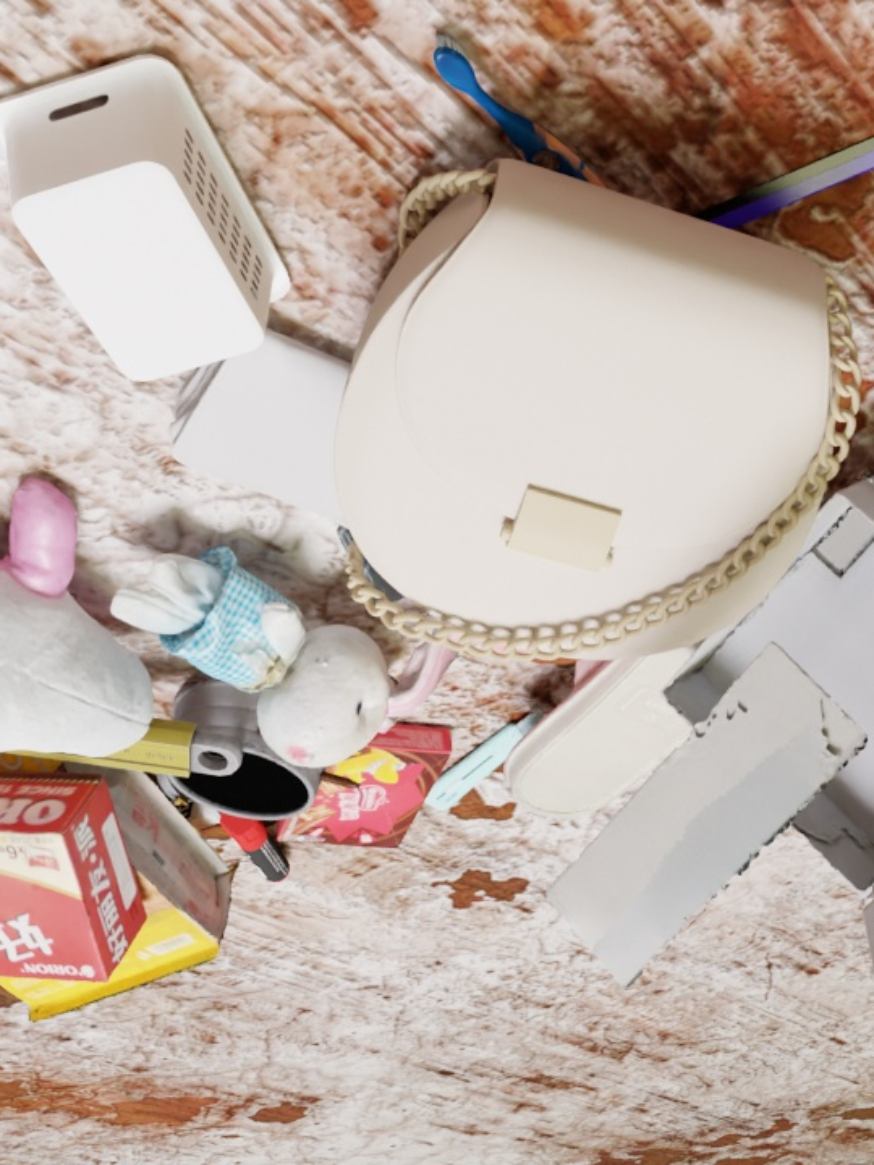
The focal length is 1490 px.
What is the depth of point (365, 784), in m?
0.994
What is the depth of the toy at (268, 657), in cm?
80.4
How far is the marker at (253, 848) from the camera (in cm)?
102.0
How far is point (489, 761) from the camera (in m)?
0.999
